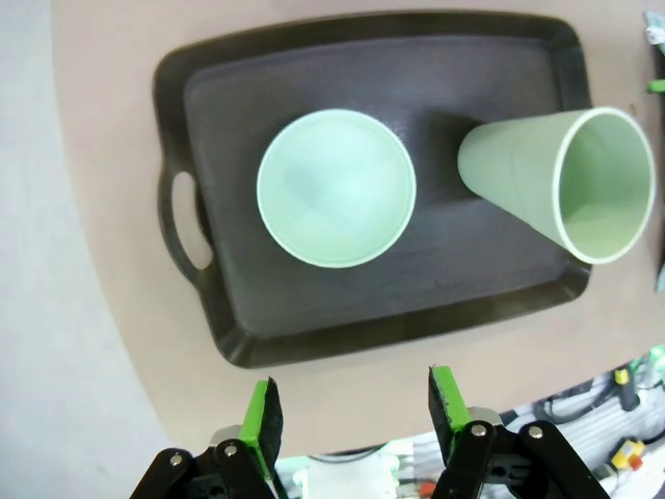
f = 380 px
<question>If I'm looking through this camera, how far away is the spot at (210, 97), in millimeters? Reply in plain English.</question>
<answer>In camera coordinates, the spot at (210, 97) has a depth of 287 millimeters.</answer>
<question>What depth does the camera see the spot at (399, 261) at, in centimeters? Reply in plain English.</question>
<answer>The camera is separated from the spot at (399, 261) by 34.1 centimeters.</answer>
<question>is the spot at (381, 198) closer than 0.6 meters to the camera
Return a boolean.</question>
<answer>True</answer>
